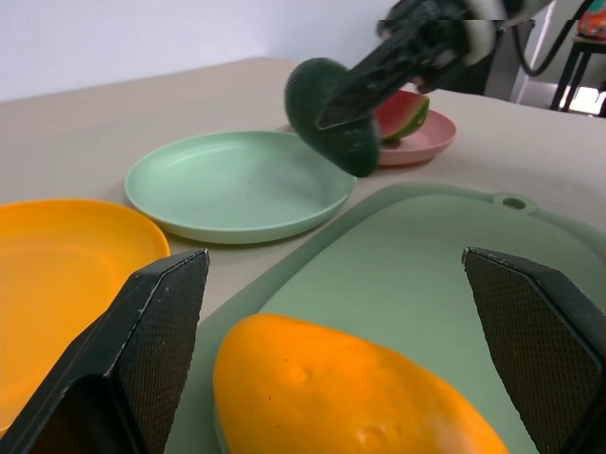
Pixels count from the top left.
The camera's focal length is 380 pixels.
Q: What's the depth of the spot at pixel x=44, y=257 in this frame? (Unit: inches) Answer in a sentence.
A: I'd say 9.9 inches.
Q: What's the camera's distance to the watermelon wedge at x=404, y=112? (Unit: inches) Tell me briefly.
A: Around 15.7 inches.
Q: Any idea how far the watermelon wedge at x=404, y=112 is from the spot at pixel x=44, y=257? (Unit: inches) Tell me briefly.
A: Close to 13.9 inches.
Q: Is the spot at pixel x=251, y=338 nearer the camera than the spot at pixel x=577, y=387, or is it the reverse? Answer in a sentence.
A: The spot at pixel x=577, y=387 is closest.
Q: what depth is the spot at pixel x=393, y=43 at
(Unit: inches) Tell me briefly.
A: Estimated at 9.2 inches.
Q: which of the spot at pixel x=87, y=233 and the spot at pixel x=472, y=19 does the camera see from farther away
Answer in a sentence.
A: The spot at pixel x=87, y=233 lies farther out.
